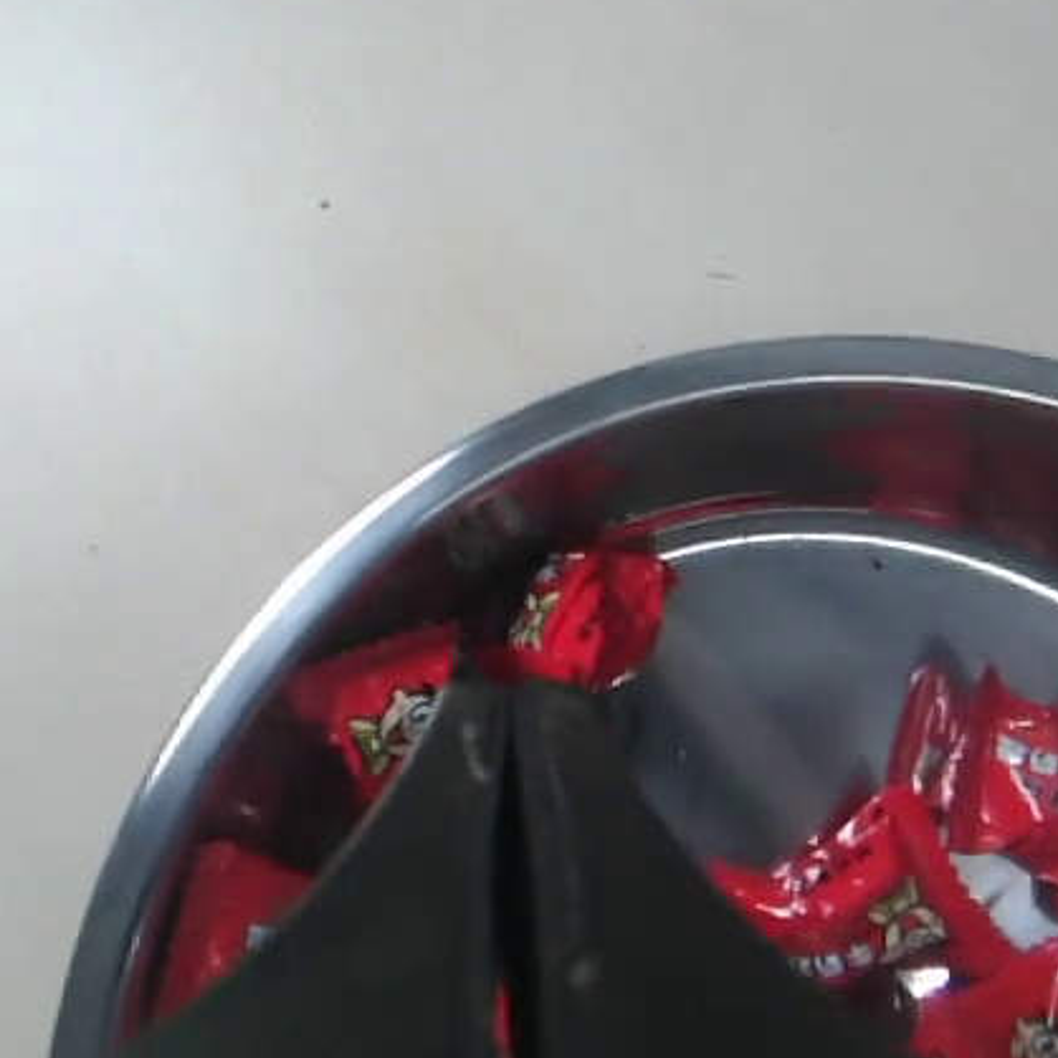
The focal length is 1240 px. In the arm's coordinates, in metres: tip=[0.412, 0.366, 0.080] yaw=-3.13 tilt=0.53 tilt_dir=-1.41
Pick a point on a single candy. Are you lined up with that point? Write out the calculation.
Single candy: pixel (585, 613)
Where the gripper would land: (553, 721)
Offset right in the picture ≈ 0.005 m
Offset up in the picture ≈ 0.018 m
Picture right, in the arm's axes = (cos(yaw), sin(yaw)) = (cos(-3.13), sin(-3.13)) = (-1.000, -0.012)
Picture up, in the arm's axes = (-sin(yaw), cos(yaw)) = (0.012, -1.000)
Move = offset right × picture right + offset up × picture up = 0.005 × (-1.000, -0.012) + 0.018 × (0.012, -1.000) = (-0.005, -0.018) m
Goal = tip + move = (0.412, 0.366) + (-0.005, -0.018) = (0.407, 0.348) m
Distance to move = √((-0.005)² + (-0.018)²) = 0.019 m
Lined up (within 0.02 m)? 0.019 < 0.02, so yes
